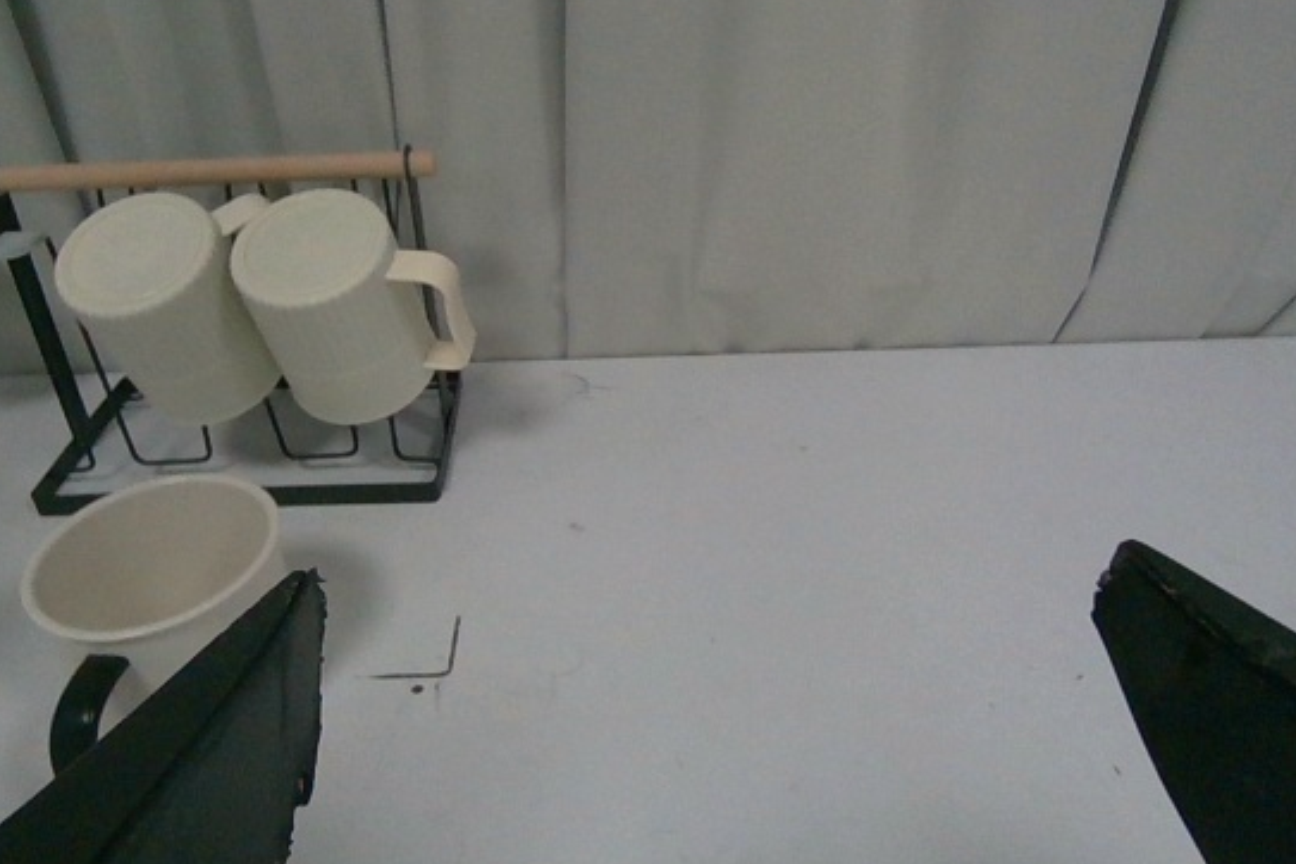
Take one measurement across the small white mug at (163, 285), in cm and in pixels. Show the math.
Actual span ≈ 11.4 cm
Edges: (155, 195), (177, 418)
Apparent span = √((177 - 155)² + (418 - 195)²) = 224 px
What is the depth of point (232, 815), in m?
0.079
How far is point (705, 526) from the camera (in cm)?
50.5
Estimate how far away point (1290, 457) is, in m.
0.546
